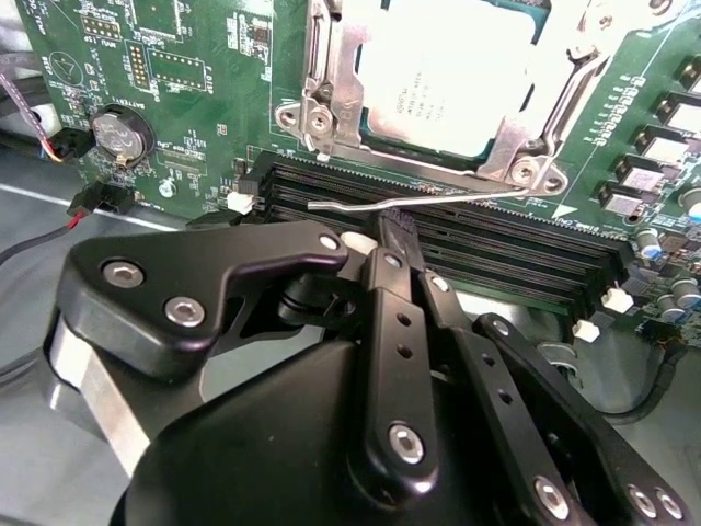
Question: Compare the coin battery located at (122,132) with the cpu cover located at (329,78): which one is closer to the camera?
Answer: cpu cover

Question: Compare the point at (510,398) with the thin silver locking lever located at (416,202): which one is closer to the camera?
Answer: point at (510,398)

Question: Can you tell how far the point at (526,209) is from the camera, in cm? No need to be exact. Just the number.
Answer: 16

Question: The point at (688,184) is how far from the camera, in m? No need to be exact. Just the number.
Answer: 0.14

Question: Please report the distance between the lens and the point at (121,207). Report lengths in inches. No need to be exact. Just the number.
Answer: 8

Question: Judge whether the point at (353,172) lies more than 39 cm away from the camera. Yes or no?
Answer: No.

